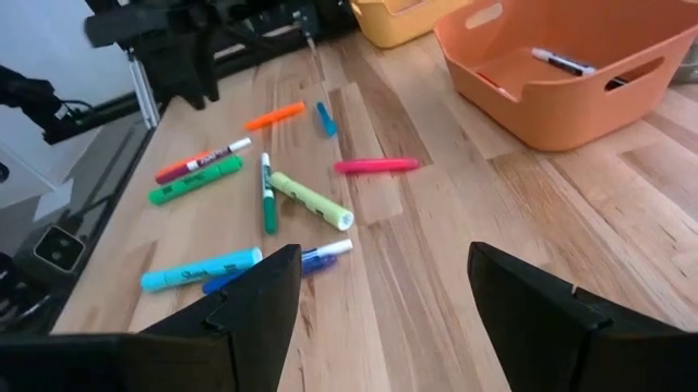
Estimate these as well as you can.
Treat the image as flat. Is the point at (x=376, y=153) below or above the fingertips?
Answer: above
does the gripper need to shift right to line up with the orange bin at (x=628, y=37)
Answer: yes
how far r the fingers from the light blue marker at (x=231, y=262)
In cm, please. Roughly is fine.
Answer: 24 cm
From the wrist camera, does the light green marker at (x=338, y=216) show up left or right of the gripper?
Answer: left
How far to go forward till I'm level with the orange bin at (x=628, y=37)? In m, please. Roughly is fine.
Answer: 0.26 m
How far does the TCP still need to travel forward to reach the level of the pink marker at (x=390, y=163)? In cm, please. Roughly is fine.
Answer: 25 cm
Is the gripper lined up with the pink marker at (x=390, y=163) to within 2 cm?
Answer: no
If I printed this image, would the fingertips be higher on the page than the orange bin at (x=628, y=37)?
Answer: no
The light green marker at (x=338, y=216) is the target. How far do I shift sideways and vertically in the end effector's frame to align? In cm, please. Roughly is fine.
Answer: 3 cm left; 7 cm down
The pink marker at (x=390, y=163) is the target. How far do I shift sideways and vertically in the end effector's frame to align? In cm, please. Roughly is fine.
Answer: 2 cm right; 4 cm down
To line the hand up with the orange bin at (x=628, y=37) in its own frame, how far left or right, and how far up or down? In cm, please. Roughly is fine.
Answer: 24 cm right; 8 cm up
